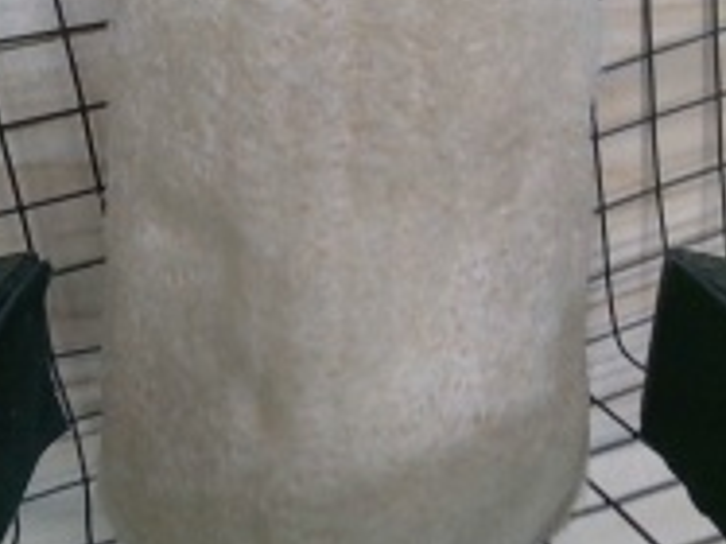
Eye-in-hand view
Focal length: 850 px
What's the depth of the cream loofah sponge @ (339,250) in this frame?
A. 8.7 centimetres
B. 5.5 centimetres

A

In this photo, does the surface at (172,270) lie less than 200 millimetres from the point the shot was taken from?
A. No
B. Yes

B

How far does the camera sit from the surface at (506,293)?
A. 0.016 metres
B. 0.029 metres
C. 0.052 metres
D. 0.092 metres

D

